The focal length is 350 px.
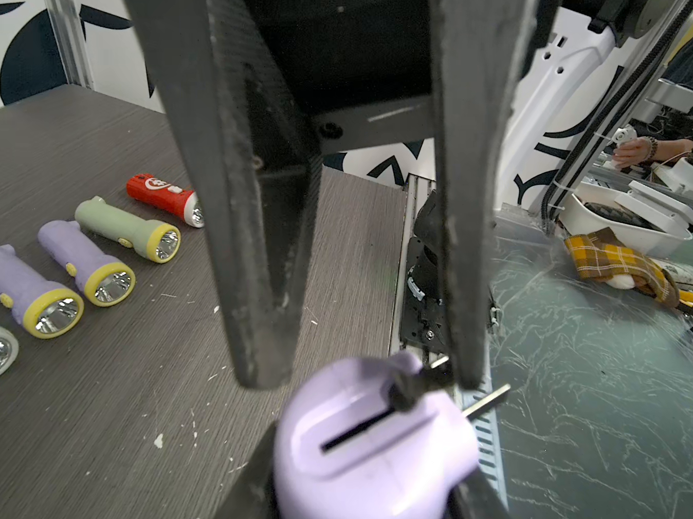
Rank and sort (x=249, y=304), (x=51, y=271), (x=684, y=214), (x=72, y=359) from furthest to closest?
(x=684, y=214), (x=51, y=271), (x=72, y=359), (x=249, y=304)

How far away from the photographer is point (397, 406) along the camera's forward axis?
0.230 ft

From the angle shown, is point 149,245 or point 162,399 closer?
point 162,399

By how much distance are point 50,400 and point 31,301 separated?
85mm

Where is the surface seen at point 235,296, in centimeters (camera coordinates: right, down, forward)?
(-1.9, 0.6, 6.1)

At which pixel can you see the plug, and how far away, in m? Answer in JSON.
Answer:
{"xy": [408, 390], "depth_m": 0.071}

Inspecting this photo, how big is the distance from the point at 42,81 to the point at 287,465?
0.929 meters

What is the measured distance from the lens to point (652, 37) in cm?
50.8

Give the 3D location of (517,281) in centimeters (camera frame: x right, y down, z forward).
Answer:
(28.5, 3.2, 56.6)

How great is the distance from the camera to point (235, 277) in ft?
0.200

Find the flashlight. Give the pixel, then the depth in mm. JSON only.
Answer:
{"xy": [369, 462], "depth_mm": 62}

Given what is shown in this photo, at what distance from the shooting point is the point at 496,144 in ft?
0.176

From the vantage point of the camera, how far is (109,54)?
2.322 feet

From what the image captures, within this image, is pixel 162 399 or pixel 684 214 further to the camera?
pixel 684 214

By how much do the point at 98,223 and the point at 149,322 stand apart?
0.145 m

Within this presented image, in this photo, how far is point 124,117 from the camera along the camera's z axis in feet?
2.166

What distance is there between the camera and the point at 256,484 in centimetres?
7.3

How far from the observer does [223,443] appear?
0.316m

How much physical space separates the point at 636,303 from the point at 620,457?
31.4 centimetres
